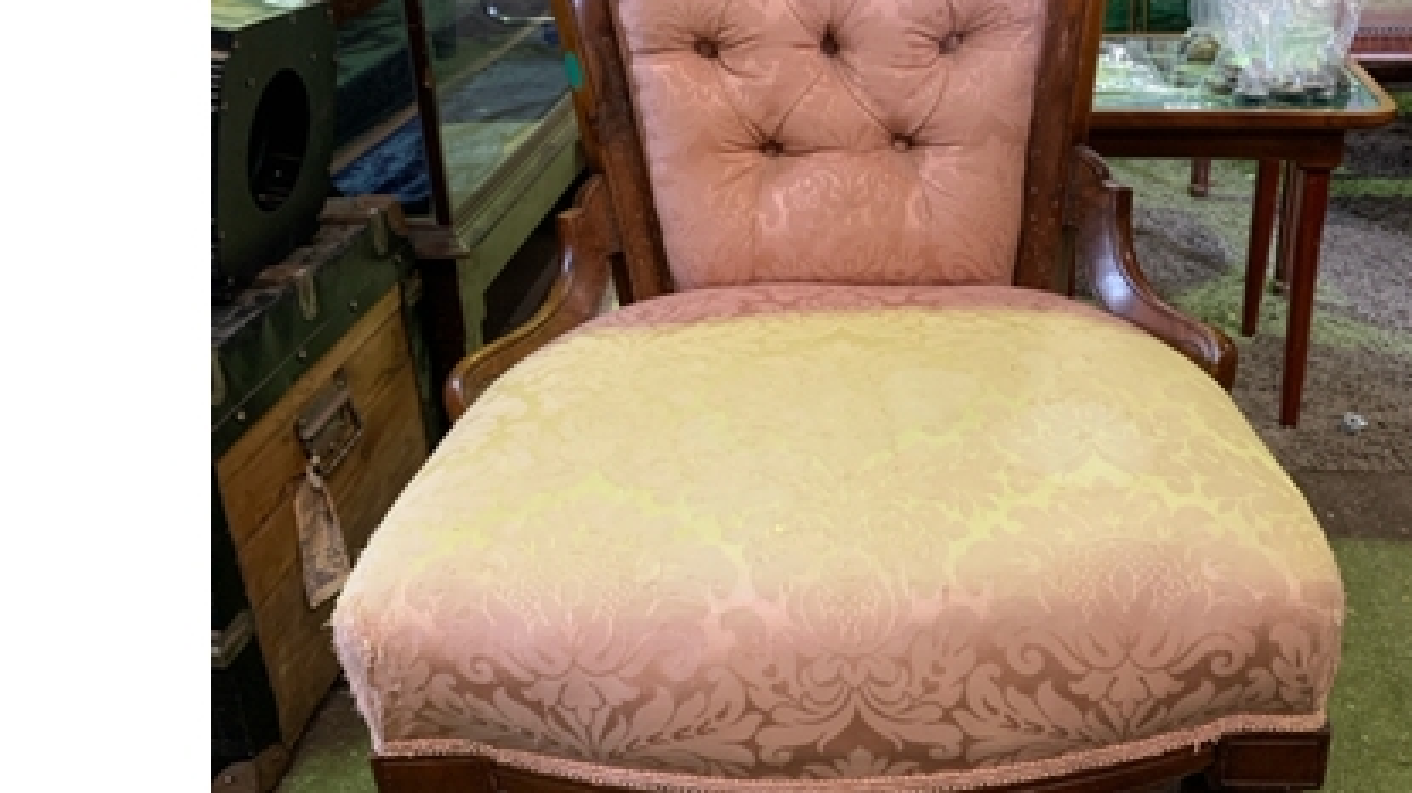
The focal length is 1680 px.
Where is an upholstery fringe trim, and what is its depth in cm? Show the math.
Location: (852, 781)
Edges: (375, 753), (1321, 726)
Span in the image = √((1321 − 375)² + (753 − 726)²) = 946 px
True span ≈ 51.8 cm
Depth = focal length × true span / span in the image = 1680 × 51.8 / 946 = 92.0 cm
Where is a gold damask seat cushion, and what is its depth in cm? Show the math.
Location: (842, 556)
Edges: (352, 576), (1325, 542)
Span in the image = √((1325 − 352)² + (576 − 542)²) = 974 px
True span ≈ 52.5 cm
Depth = focal length × true span / span in the image = 1680 × 52.5 / 974 = 90.6 cm
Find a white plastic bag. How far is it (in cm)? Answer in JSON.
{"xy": [1277, 1], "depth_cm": 152.4}
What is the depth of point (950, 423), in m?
0.97
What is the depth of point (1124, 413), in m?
0.98
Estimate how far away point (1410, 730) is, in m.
1.27
